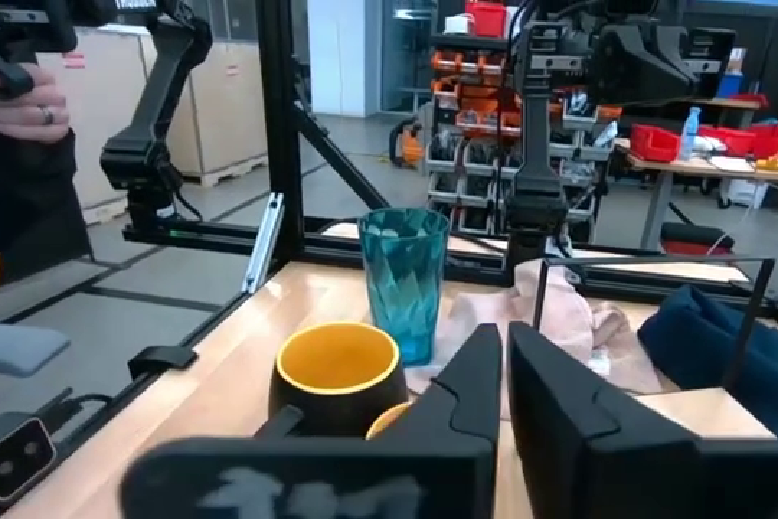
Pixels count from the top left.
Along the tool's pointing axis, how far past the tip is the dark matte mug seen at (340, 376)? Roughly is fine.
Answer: 0.22 m.
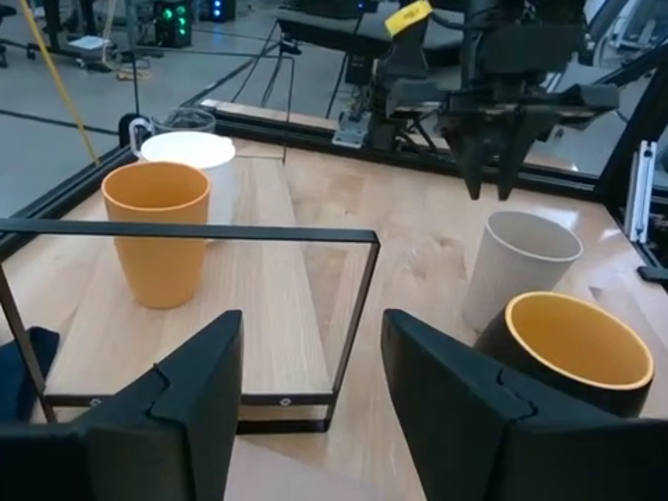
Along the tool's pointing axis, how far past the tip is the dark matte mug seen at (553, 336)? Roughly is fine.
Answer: 0.20 m.
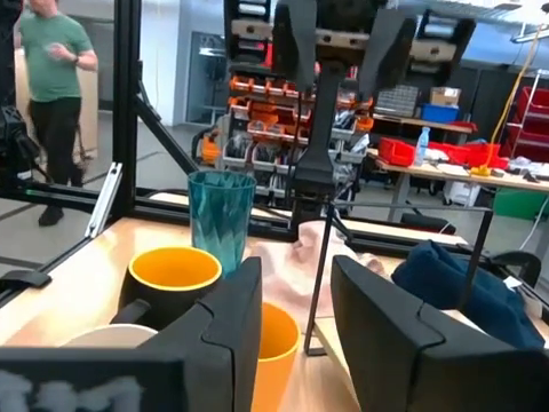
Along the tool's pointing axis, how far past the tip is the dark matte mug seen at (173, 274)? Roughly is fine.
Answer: 0.24 m.
